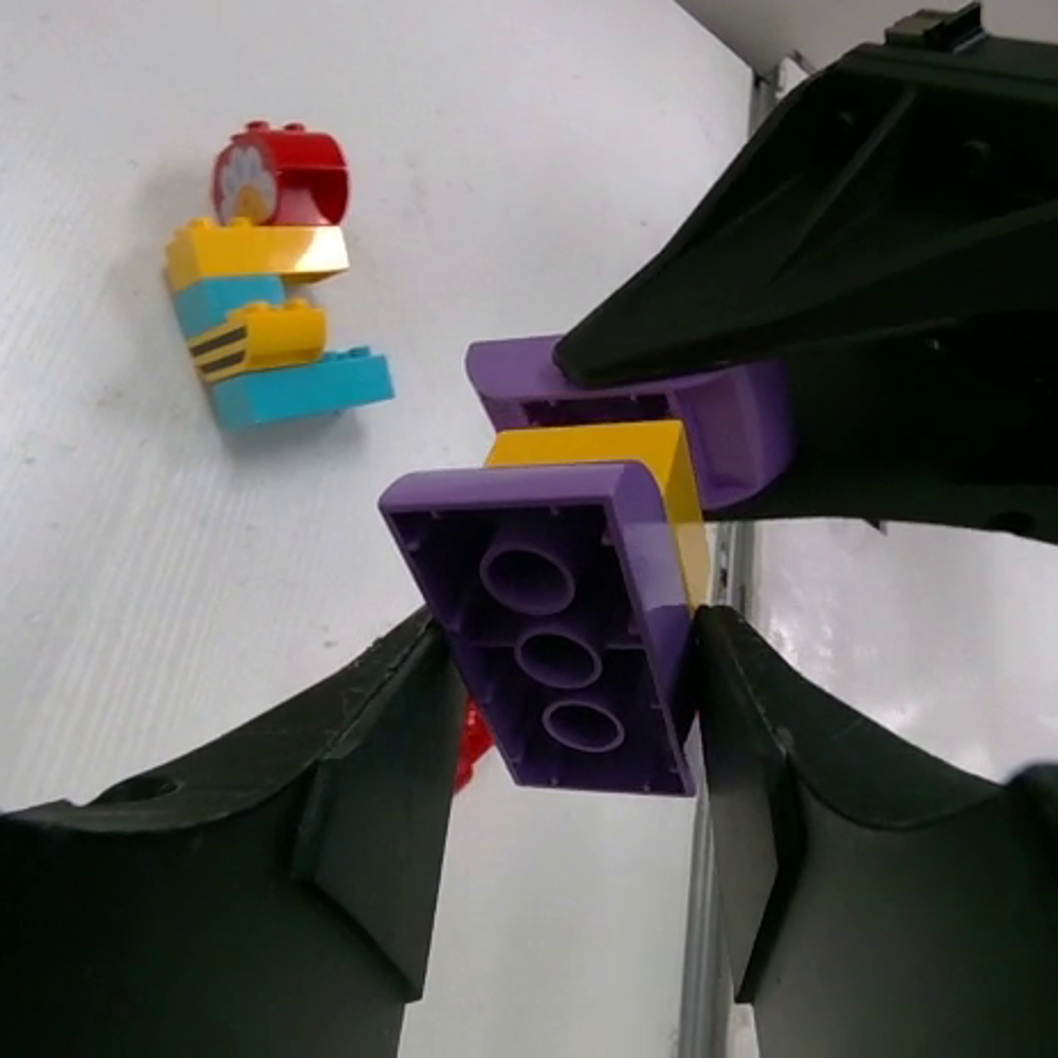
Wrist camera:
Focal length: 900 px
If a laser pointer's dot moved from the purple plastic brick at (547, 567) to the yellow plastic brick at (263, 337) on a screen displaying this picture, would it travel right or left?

left

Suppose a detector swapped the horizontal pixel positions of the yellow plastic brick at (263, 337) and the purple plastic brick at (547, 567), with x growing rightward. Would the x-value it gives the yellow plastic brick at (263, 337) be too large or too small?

too large

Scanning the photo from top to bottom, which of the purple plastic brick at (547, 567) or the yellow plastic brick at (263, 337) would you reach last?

the purple plastic brick

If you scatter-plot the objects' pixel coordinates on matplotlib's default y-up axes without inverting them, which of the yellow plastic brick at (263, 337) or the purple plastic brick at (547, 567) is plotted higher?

the purple plastic brick

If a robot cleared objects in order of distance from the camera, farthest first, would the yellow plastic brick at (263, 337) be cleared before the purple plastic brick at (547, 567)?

yes

